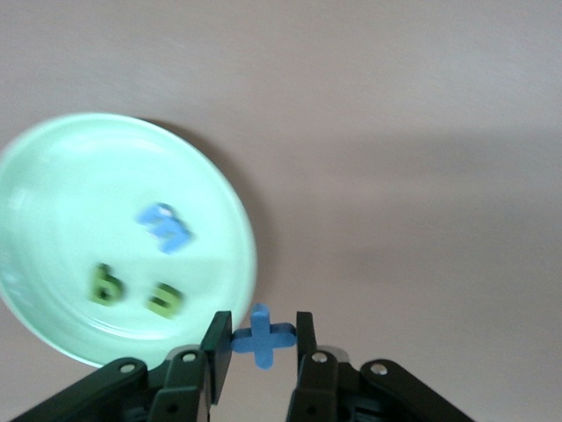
Input: i need the depth for the blue three-pronged letter near (164, 227)
Give it in cm.
Output: 25.6 centimetres.
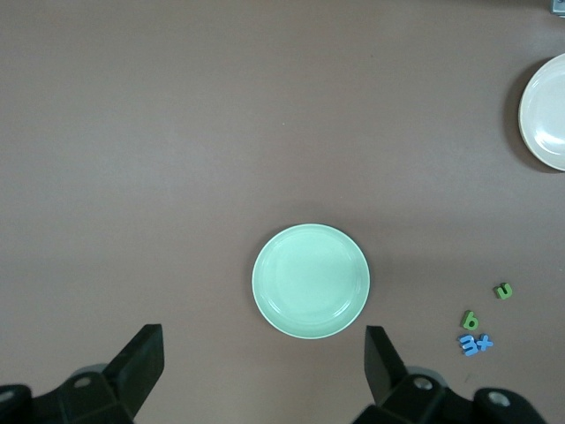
Input: i need the depth for the green plate near (311, 281)
Give it in cm.
Output: 60.4 centimetres.
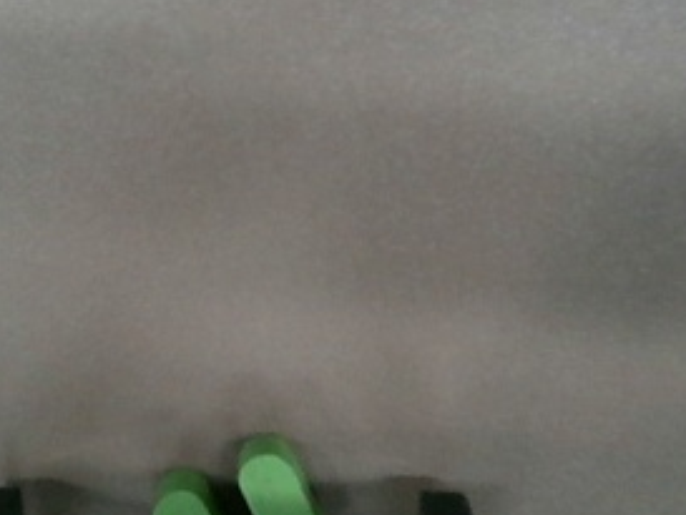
Input: i need the depth for the surface at (669, 1)
Give it in cm.
Output: 14.4 centimetres.
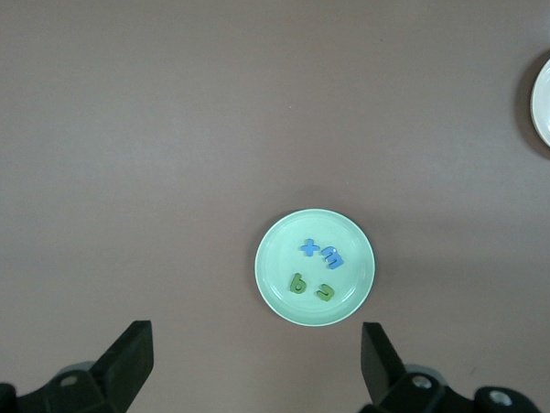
Input: i need the depth for the green plate near (276, 288)
Give it in cm.
Output: 61.6 centimetres.
